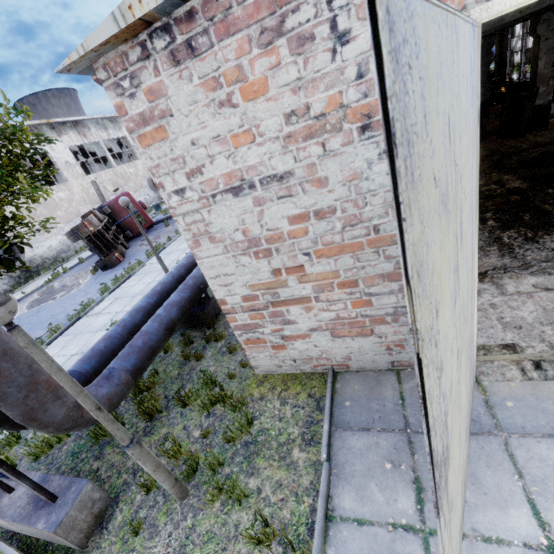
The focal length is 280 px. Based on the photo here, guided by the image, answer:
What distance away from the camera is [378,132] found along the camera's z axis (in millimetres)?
2734

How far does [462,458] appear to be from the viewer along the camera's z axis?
2.19 meters

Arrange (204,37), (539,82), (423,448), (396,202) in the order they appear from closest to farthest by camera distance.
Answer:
(396,202) → (204,37) → (423,448) → (539,82)

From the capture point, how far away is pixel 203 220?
3711 mm

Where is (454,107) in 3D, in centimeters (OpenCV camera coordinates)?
(66, -63, 104)

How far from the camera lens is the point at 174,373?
20.0 feet

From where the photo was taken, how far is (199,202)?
359 cm

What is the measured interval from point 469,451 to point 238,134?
444 centimetres

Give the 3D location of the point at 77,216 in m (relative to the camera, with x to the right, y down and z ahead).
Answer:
(-17.39, -5.24, 24.14)

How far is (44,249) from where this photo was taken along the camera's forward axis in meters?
21.3

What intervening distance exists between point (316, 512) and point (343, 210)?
3485 millimetres

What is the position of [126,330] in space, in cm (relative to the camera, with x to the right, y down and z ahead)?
(-328, 116, 604)

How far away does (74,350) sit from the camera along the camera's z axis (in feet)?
28.4

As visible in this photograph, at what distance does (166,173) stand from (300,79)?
1902 mm

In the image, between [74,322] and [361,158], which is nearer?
[361,158]

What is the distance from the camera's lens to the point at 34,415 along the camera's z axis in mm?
3516

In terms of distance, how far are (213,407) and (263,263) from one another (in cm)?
289

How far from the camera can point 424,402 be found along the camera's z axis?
79cm

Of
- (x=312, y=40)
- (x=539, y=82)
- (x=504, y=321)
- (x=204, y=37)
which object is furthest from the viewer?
(x=539, y=82)

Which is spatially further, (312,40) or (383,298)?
(383,298)

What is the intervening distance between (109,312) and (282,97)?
10.2 meters

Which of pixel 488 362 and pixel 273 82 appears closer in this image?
pixel 273 82

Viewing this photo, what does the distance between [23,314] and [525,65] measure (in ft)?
103
